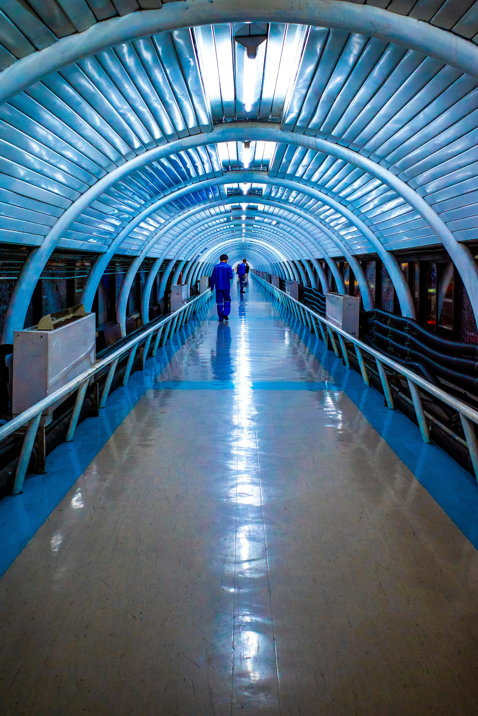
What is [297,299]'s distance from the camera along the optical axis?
19719mm

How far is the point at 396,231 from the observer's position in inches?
386

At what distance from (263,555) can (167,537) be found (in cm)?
61

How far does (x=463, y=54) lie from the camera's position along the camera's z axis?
3.88m

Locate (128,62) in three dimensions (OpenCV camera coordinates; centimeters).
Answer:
(-115, -309, 539)

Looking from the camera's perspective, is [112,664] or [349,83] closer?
[112,664]

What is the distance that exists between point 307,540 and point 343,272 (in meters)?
16.2

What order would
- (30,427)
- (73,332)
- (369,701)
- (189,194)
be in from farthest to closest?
1. (189,194)
2. (73,332)
3. (30,427)
4. (369,701)

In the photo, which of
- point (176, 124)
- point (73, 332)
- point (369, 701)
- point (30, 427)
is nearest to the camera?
point (369, 701)

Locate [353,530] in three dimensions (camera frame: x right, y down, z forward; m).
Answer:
(0.72, 1.09, 3.25)

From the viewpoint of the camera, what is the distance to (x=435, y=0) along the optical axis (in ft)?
12.1

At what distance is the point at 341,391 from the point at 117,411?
3.02 m

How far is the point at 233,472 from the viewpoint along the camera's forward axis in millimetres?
4164

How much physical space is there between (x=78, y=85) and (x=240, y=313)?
14.9 metres

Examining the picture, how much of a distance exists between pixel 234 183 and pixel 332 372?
5998 millimetres

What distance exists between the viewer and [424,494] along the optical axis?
379cm

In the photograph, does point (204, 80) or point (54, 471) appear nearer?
point (54, 471)

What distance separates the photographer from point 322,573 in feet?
9.10

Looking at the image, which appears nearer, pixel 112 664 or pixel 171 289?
pixel 112 664

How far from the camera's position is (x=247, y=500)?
12.0 ft

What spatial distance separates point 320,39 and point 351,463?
163 inches

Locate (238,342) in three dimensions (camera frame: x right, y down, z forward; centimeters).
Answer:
(-1, -37, 1191)

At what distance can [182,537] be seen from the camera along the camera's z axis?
124 inches
